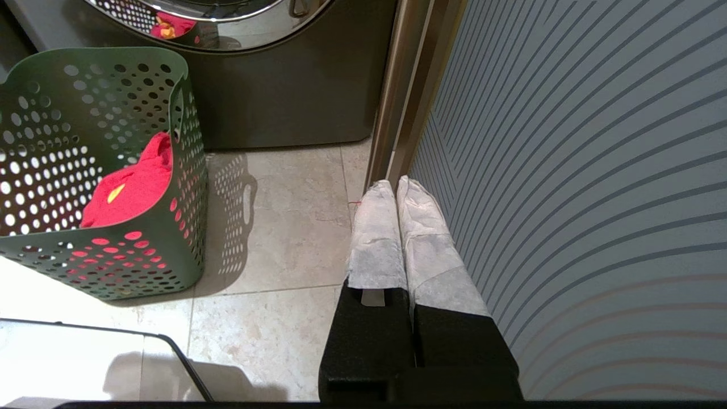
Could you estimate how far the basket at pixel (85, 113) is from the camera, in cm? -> 74.7 cm.
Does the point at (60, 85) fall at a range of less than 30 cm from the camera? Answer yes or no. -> No.
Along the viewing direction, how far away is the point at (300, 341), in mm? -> 721 mm.
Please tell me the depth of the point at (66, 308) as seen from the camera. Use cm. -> 70.0 cm.
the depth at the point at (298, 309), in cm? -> 75.7 cm.
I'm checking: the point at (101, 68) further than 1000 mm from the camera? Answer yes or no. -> No.
